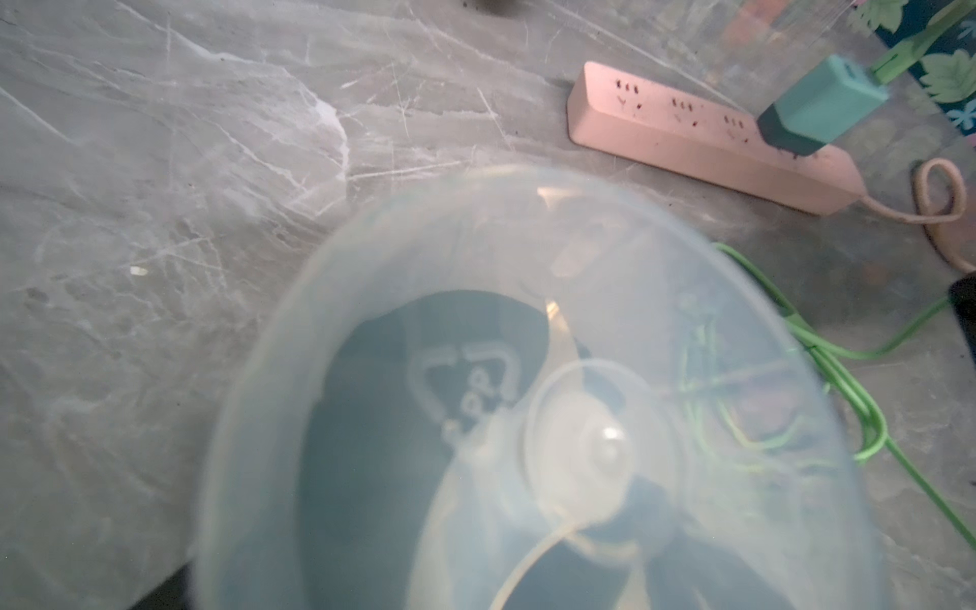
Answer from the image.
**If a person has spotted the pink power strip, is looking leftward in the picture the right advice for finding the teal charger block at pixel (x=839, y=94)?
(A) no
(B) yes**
A

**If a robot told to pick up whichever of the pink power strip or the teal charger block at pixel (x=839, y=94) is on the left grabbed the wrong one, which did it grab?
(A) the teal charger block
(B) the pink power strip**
A

